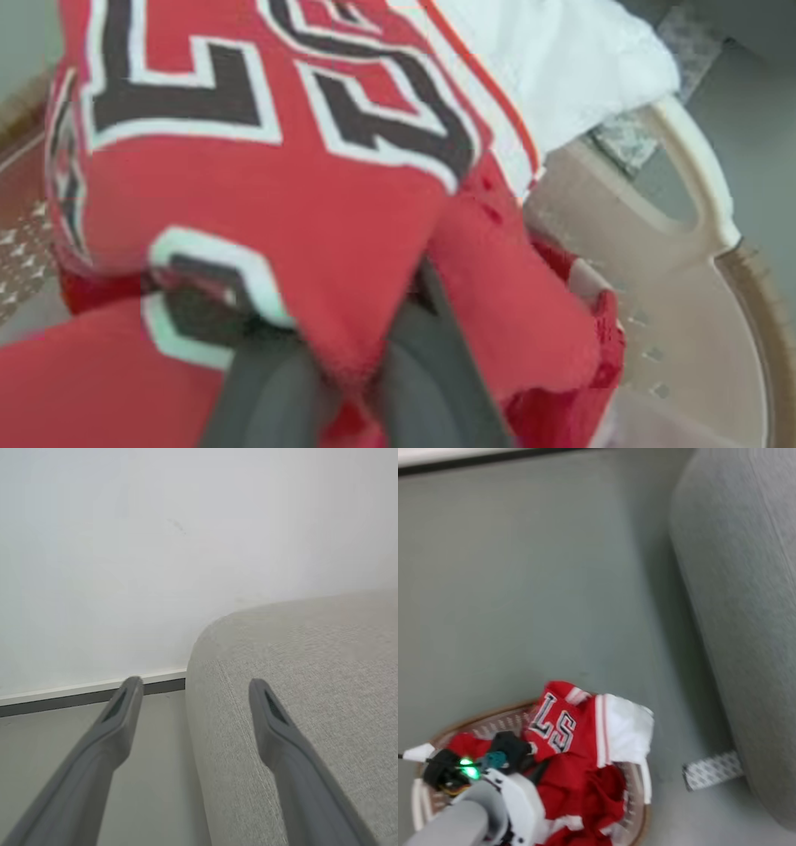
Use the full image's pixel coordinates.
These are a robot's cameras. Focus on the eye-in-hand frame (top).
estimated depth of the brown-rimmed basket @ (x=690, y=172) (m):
0.218
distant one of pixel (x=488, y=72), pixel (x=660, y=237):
pixel (x=660, y=237)
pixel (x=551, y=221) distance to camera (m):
0.270
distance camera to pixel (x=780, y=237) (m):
0.445
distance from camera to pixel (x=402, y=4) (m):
0.178
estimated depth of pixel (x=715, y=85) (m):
0.457
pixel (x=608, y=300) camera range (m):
0.255
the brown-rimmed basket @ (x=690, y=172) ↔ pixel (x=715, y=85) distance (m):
0.273
